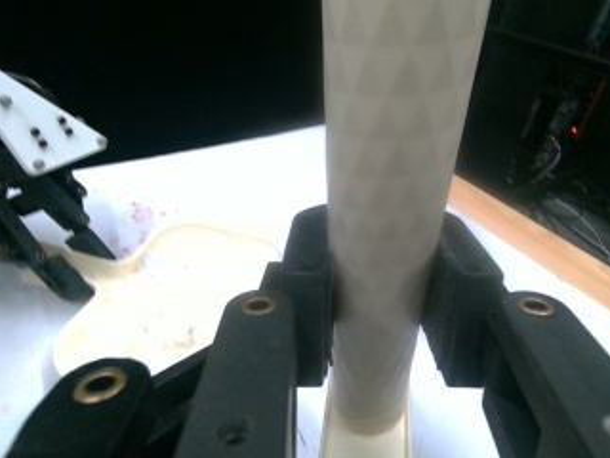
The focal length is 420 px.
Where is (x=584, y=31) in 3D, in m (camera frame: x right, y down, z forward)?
(1.118, -0.791, 1.555)

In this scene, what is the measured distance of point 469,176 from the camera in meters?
1.52

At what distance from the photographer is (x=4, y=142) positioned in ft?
0.79

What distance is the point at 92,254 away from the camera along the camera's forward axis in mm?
334

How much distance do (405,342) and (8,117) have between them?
253 mm

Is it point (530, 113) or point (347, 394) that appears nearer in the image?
point (347, 394)

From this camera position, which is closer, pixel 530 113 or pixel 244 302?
pixel 244 302

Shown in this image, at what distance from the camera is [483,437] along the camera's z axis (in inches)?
9.83

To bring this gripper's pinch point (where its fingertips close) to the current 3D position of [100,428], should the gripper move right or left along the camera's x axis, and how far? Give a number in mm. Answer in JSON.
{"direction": "left", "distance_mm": 43}

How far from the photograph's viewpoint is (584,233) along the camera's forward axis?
5.229 feet

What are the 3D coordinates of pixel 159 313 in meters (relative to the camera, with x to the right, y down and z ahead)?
(-0.108, 0.063, 0.319)

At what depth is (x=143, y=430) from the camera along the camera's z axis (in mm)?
59

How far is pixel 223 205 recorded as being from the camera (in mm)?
443

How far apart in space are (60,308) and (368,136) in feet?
1.06

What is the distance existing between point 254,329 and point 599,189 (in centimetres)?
199.1

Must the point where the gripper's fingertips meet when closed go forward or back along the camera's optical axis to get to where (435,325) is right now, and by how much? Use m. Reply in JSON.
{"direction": "back", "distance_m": 0.026}

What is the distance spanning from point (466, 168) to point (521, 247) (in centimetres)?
114.3

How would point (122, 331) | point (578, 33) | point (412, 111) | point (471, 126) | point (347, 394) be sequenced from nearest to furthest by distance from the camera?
point (412, 111), point (347, 394), point (122, 331), point (471, 126), point (578, 33)

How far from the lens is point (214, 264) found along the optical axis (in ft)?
1.19

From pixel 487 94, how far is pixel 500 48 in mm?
145

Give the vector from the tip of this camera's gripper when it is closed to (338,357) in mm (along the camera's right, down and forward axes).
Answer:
(-10, 28, -1)

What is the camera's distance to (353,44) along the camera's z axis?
0.197 ft

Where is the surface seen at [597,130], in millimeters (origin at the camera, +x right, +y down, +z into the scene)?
(1198, -403, 1587)

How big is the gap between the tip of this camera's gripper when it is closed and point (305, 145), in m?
0.47

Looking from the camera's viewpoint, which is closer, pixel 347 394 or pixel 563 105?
pixel 347 394

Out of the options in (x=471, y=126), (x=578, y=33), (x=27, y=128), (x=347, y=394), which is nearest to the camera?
(x=347, y=394)

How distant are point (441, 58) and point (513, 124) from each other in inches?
61.46
